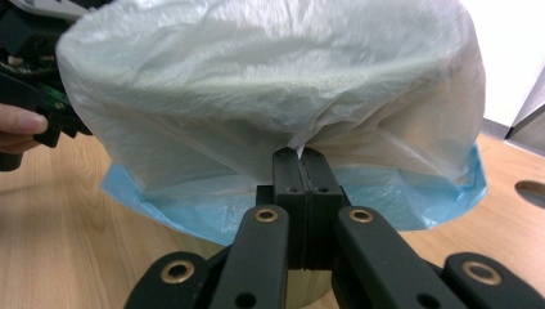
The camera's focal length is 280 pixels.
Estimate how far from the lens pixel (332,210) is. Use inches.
Estimated at 3.1 inches.
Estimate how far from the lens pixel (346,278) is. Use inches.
Estimated at 2.8 inches.
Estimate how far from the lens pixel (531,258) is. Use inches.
Estimated at 9.9 inches.
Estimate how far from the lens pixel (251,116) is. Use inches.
Estimated at 3.9 inches.
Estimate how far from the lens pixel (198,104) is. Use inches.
Estimated at 3.8 inches.
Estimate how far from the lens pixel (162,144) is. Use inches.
Estimated at 4.8 inches.
